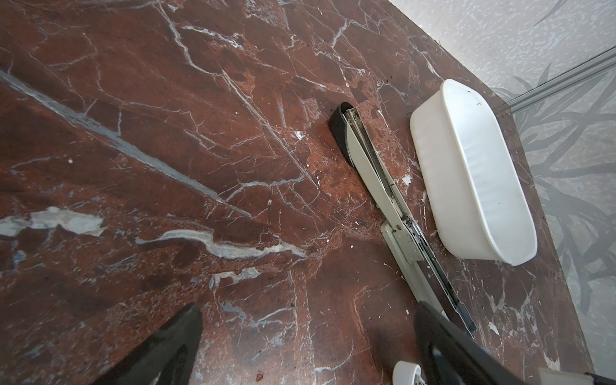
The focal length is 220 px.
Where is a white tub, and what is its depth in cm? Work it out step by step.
Location: (478, 202)
Opposite edges: (439, 90), (496, 259)
Span in pixels = √((496 - 439)² + (259 - 90)²) = 178 px
True span ≈ 21.2 cm
Depth = focal length · true span / span in pixels = 220 · 21.2 / 178 = 26.2 cm
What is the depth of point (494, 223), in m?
0.360
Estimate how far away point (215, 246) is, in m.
0.164
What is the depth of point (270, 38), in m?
0.249
